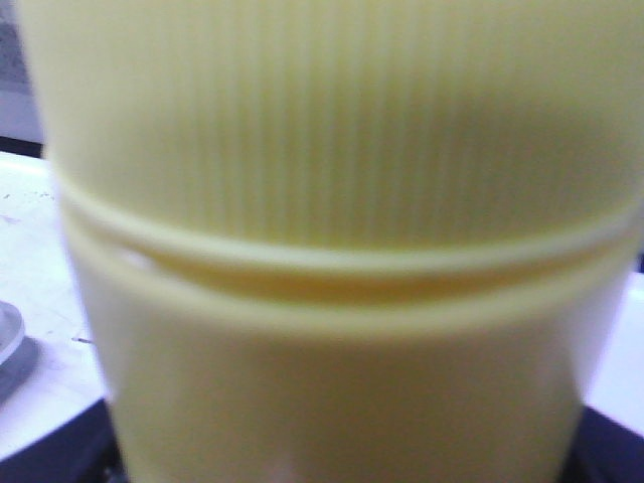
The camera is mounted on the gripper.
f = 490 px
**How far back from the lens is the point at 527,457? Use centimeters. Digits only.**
6.2

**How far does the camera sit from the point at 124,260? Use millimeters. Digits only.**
144

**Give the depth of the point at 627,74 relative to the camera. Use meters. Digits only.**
0.130

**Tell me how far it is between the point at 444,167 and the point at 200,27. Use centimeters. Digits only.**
6.9

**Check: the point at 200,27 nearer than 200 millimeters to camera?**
Yes

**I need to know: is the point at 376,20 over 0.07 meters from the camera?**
Yes

